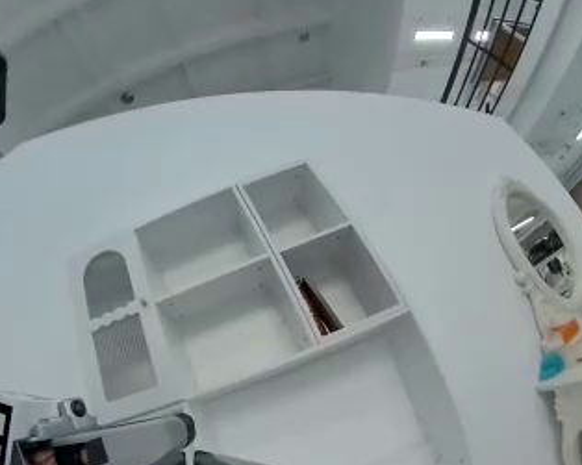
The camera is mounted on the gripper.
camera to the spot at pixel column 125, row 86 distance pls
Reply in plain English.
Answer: 3.67 metres from the camera.
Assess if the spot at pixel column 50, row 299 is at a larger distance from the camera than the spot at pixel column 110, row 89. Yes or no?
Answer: No.
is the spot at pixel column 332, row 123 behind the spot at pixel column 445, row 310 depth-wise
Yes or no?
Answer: Yes.
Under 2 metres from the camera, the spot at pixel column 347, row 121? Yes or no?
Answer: Yes.
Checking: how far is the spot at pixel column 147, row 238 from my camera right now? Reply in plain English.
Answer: Its depth is about 0.97 metres.
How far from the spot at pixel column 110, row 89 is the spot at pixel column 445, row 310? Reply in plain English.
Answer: Approximately 4.68 metres.
